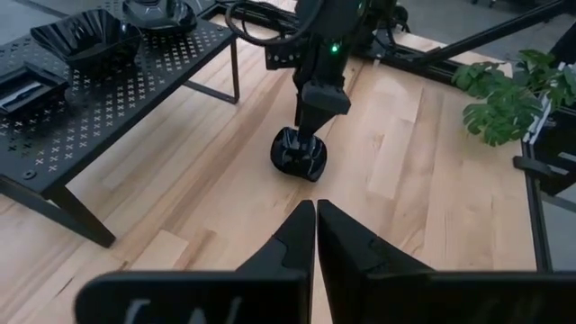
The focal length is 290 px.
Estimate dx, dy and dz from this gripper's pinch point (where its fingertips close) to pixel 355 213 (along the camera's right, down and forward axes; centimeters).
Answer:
(8.3, 5.0, 30.2)

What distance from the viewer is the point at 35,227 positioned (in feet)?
1.154

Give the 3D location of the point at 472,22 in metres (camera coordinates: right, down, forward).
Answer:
(1.806, -1.409, 2.848)

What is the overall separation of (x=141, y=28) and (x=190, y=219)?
24.7cm

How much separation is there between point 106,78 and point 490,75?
592 millimetres

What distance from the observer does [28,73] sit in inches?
12.03

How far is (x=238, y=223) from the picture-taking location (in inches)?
15.12

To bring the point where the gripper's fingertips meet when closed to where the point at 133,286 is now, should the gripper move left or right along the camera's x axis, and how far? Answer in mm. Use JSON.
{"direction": "left", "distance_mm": 28}

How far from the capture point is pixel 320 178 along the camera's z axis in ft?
1.458

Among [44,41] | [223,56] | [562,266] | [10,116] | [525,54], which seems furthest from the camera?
[223,56]

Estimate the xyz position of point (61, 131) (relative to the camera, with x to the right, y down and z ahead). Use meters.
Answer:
(-0.220, -0.031, 0.277)

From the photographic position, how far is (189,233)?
368 millimetres

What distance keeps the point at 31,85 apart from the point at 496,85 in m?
0.653

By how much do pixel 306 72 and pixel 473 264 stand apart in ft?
1.104

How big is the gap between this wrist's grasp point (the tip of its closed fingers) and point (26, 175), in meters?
0.268

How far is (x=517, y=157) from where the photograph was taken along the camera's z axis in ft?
1.680

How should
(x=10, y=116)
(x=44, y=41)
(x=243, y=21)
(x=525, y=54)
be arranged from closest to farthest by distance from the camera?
(x=10, y=116), (x=44, y=41), (x=525, y=54), (x=243, y=21)

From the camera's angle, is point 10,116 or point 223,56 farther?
point 223,56

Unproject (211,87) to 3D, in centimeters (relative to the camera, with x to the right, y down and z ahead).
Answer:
(-15.0, -14.5, 54.9)

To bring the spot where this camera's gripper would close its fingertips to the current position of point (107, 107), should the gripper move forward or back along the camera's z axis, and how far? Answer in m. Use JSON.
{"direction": "forward", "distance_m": 0.195}

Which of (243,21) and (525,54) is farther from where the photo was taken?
(243,21)

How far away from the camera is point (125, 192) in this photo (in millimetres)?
395

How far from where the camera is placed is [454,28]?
2727 millimetres

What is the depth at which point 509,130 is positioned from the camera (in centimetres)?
47.5

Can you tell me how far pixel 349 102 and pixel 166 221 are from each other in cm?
27.5

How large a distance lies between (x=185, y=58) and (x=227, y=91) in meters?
0.176

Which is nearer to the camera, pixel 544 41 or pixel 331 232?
pixel 331 232
